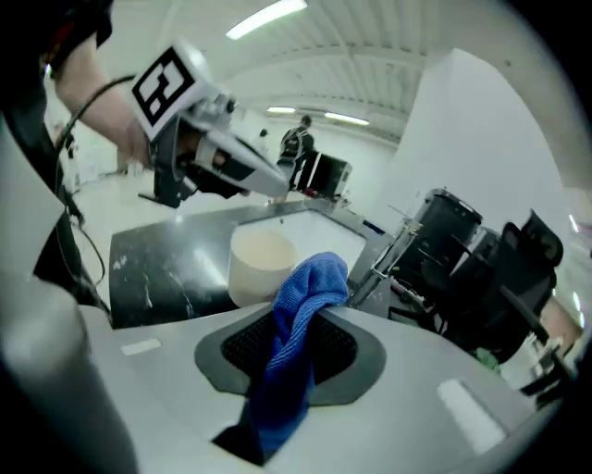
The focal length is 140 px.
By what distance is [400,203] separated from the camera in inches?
39.46

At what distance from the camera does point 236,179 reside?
0.407 ft

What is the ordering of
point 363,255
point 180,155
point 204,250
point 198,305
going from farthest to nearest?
point 363,255 > point 204,250 > point 198,305 > point 180,155

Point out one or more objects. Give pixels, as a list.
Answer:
- cloth (298, 320)
- mug (262, 267)

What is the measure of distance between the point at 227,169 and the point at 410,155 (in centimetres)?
135.8

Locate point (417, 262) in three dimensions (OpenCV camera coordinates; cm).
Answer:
(111.3, 26.2, 102.6)

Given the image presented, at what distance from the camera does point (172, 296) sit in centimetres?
14.7

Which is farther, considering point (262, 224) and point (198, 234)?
point (262, 224)

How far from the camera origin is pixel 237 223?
0.364 meters

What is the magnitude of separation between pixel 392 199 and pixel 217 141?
1300 millimetres

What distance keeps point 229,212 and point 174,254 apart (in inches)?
8.67

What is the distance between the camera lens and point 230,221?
35.9 centimetres

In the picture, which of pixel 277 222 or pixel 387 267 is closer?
pixel 387 267

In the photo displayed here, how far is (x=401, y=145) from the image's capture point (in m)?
0.861

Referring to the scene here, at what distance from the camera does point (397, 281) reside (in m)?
1.151

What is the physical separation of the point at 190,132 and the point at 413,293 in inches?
65.90

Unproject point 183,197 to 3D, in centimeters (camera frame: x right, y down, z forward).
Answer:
(-12.6, -4.1, 12.9)

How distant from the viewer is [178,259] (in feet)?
0.658
